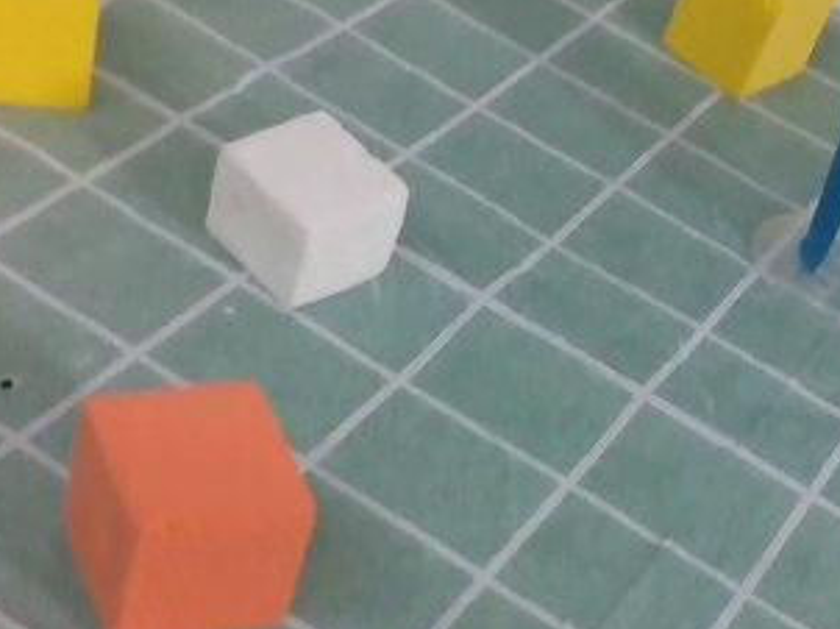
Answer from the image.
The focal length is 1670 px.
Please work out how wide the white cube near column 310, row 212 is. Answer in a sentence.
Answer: Side to side, the width of the white cube near column 310, row 212 is about 4.8 centimeters.
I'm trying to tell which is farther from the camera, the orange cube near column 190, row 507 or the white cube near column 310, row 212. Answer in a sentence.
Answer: From the camera's viewpoint, the farther of the orange cube near column 190, row 507 and the white cube near column 310, row 212 is the white cube.
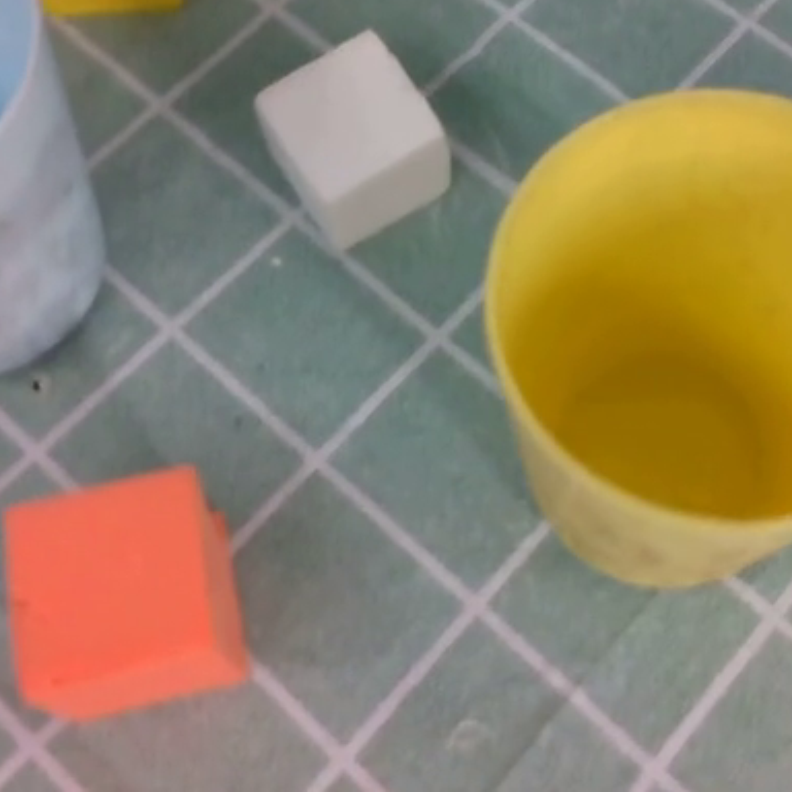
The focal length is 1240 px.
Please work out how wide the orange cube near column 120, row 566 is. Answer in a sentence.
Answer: Side to side, the width of the orange cube near column 120, row 566 is about 4.5 centimeters.
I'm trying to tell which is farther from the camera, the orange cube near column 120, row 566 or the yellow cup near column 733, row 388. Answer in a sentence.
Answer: From the camera's viewpoint, the farther of the orange cube near column 120, row 566 and the yellow cup near column 733, row 388 is the yellow cup.
